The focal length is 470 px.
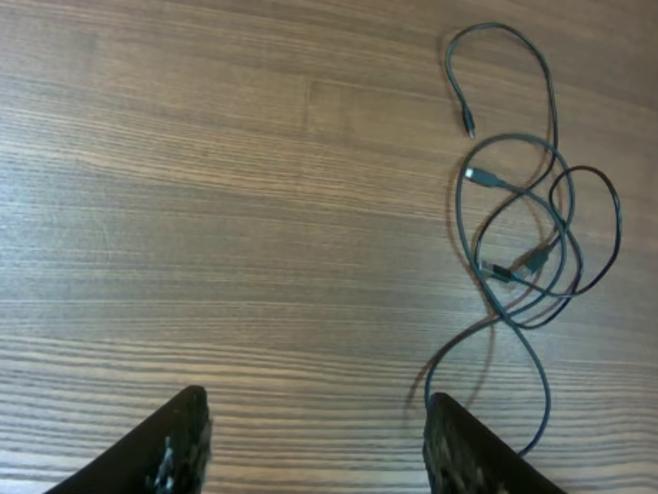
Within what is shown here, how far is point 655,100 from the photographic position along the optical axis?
0.49 metres

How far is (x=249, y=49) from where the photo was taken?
367 millimetres

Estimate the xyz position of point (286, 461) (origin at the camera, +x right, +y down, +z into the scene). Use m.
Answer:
(-0.034, 0.172, 0.369)

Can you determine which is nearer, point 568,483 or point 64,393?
point 64,393

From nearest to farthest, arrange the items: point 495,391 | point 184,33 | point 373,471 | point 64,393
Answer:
point 64,393
point 184,33
point 373,471
point 495,391

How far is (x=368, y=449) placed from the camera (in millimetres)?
389

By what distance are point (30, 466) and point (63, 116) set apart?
24.7cm

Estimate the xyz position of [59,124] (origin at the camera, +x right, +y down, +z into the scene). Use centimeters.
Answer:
(-19.2, -8.7, 32.6)

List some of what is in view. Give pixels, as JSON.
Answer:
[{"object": "cables", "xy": [511, 271]}]

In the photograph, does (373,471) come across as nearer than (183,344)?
No

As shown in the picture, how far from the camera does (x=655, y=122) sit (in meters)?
0.49

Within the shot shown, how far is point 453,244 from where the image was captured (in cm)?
41.7

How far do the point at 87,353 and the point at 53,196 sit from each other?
11.4cm

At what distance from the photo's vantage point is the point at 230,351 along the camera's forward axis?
1.172 ft

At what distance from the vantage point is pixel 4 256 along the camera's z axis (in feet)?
1.03

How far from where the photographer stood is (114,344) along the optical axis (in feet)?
1.09

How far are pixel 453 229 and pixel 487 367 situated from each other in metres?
0.13

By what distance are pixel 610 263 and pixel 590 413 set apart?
0.497ft
